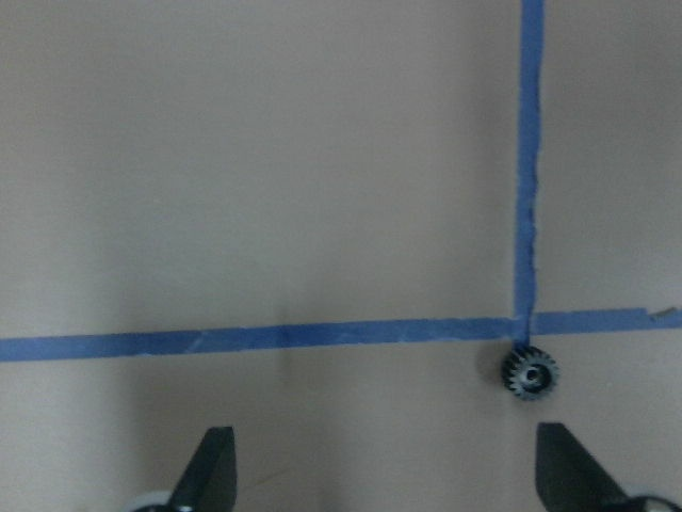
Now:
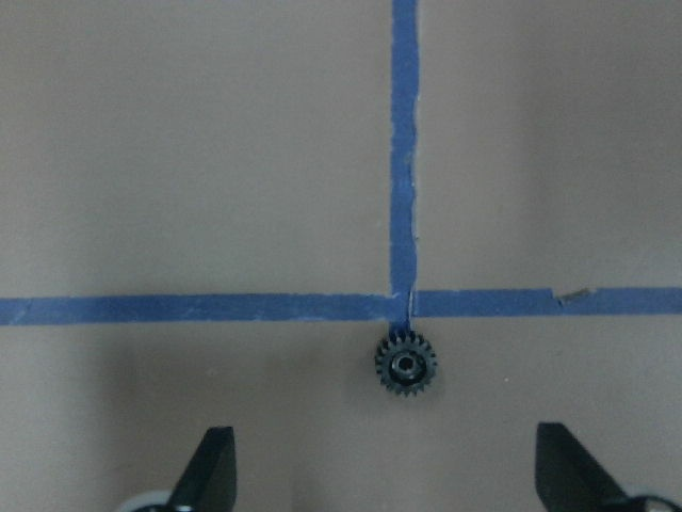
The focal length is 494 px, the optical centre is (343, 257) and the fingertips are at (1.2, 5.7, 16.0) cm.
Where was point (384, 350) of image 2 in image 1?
[515, 364]
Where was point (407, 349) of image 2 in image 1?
[534, 362]
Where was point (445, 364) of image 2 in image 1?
[562, 373]
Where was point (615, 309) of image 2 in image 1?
out of view
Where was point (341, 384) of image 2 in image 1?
[474, 393]
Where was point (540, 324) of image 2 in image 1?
[637, 338]
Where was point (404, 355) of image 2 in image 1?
[531, 367]
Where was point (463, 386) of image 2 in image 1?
[576, 392]
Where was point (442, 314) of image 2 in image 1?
[556, 331]
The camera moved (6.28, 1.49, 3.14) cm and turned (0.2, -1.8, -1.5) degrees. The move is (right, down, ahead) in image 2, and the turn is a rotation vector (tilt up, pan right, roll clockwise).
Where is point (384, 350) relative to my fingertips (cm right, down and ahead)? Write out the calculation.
Match in image 1: (515, 364)
Lens distortion: small
Corrected for the turn = (515, 364) rotated by (-0.2, 1.8, 1.5) degrees = (530, 372)
Parallax in x = 530 - 384 = 146 px
Pixels from centre = 530 - 343 = 187 px
Depth = (focal length * move right - pixels from centre * move ahead) / parallax = (494 * 6.28 - 187 * 3.14) / 146 = (3102.32 - 587.18) / 146 = 2515.14 / 146 = 17.2 cm
Right of the camera = (x - centre x) * depth / focal length = (384 - 343) * 17.2 / 494 = 1.4 cm
Down from the camera = (y - centre y) * depth / focal length = (350 - 257) * 17.2 / 494 = 3.2 cm
From the fingertips = (right, down, depth) - fingertips = (1.4, 3.2, 17.2) - (1.2, 5.7, 16.0) = (0.2, -2.5, 1.2) cm
Between the fingers? no
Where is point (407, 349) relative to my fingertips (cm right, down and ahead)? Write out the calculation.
Match in image 1: (534, 362)
Lens distortion: small
Corrected for the turn = (534, 362) rotated by (-0.2, 1.8, 1.5) degrees = (549, 370)
Parallax in x = 549 - 407 = 142 px
Pixels from centre = 549 - 343 = 206 px
Depth = (focal length * move right - pixels from centre * move ahead) / parallax = (494 * 6.28 - 206 * 3.14) / 142 = (3102.32 - 646.84) / 142 = 2455.48 / 142 = 17.3 cm
Right of the camera = (x - centre x) * depth / focal length = (407 - 343) * 17.3 / 494 = 2.2 cm
Down from the camera = (y - centre y) * depth / focal length = (349 - 257) * 17.3 / 494 = 3.2 cm
From the fingertips = (right, down, depth) - fingertips = (2.2, 3.2, 17.3) - (1.2, 5.7, 16.0) = (1.0, -2.5, 1.3) cm
Between the fingers? no
